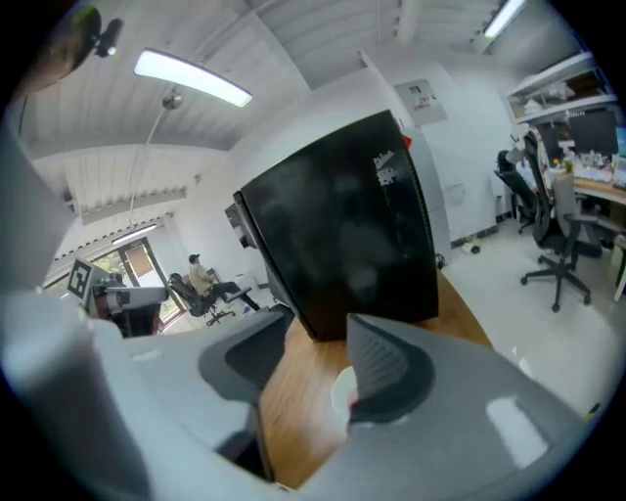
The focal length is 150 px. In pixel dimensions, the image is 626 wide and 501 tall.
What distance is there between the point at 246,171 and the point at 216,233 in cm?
151.8

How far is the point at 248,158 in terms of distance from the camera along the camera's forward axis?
206.8 centimetres

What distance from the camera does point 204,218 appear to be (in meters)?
2.774

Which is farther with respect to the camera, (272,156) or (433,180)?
(272,156)

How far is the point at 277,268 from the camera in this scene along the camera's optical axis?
13.64 inches

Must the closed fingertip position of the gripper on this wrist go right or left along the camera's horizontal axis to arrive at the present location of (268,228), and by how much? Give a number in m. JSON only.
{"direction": "left", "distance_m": 0.095}

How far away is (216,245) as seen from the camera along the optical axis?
2912mm

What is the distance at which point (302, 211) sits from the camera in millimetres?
277

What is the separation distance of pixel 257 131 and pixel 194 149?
100.8 centimetres

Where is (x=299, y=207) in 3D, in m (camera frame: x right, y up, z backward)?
(-0.030, 0.071, -0.275)

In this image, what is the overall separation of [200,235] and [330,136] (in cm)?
395.9

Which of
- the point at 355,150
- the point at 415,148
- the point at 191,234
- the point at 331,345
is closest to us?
the point at 355,150

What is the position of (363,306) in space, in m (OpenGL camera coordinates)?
(0.114, -0.147, -0.322)

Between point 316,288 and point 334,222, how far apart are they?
0.161 metres

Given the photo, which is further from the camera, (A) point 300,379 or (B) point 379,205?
(A) point 300,379

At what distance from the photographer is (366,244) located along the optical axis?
26.8cm

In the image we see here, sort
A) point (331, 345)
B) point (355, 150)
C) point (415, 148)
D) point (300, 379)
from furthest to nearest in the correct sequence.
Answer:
point (415, 148) → point (331, 345) → point (300, 379) → point (355, 150)

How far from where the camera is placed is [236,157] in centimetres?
212.0

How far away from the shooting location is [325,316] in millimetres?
363

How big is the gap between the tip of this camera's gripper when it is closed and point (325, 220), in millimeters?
194

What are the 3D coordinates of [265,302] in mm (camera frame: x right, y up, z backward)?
(-882, -1034, -2428)

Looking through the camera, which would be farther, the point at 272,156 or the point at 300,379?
the point at 272,156

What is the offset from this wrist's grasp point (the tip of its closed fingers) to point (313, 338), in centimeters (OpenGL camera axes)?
(0.1, -24.0, -30.7)

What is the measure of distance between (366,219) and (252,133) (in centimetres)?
264.3

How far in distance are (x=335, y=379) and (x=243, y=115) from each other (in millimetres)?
2786

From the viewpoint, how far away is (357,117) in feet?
4.848

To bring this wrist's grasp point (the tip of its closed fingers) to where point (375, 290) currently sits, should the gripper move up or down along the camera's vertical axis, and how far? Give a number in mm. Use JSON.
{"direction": "down", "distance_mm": 46}
